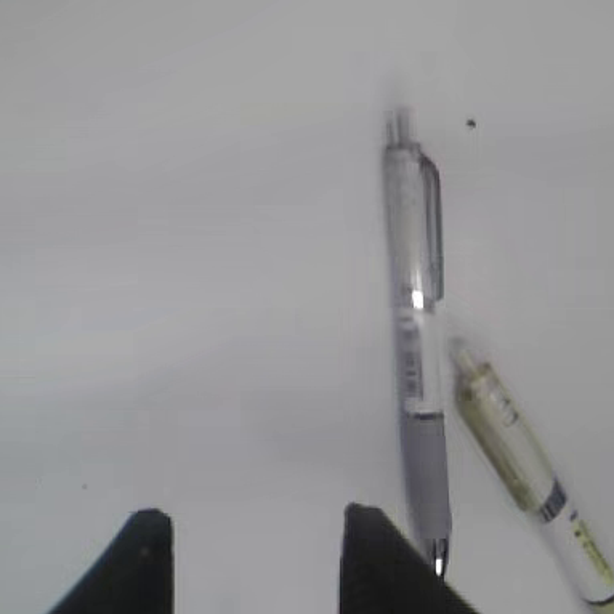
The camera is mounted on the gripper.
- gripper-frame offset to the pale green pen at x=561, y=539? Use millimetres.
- 97 millimeters right; 69 millimeters down; 111 millimeters forward
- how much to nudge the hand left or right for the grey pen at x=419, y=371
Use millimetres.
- 51 millimeters right
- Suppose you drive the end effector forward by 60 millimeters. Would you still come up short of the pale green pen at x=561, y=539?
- Yes
